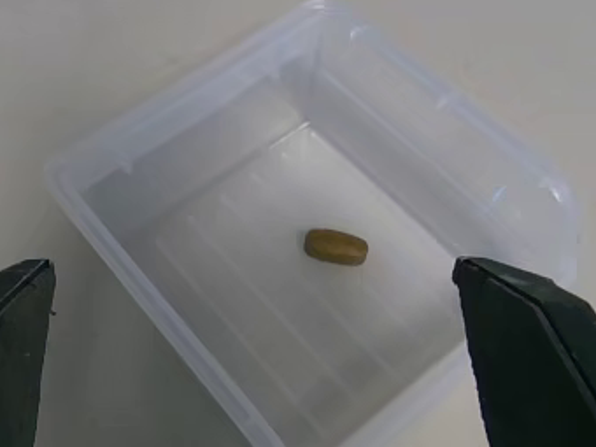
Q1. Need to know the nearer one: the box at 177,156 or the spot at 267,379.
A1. The spot at 267,379

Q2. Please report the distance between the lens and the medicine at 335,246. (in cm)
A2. 21.2 cm

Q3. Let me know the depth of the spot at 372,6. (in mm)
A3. 291 mm

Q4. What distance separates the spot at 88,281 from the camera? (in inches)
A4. 8.3 in

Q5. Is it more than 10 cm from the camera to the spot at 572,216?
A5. Yes

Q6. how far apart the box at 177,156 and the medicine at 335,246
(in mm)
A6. 63 mm

